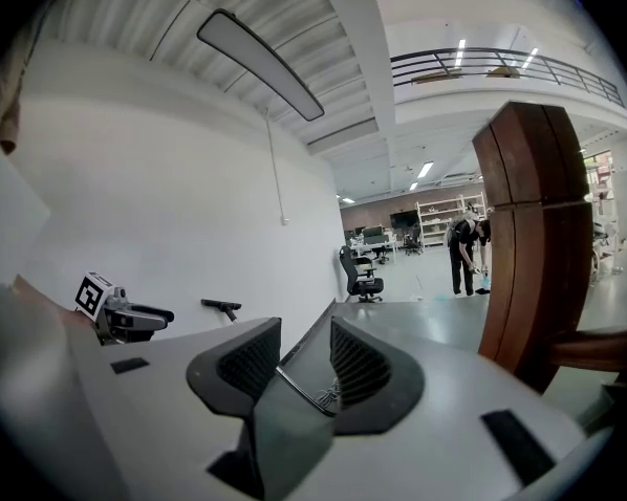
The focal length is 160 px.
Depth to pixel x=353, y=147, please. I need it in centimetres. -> 264.8 centimetres
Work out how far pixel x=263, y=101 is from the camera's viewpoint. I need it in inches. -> 49.5 inches
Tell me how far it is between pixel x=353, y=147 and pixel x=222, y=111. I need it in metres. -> 2.424 metres
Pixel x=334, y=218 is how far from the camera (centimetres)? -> 304.1 centimetres
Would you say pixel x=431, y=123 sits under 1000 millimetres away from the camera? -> no
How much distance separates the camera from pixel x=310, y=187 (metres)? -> 2.276 metres
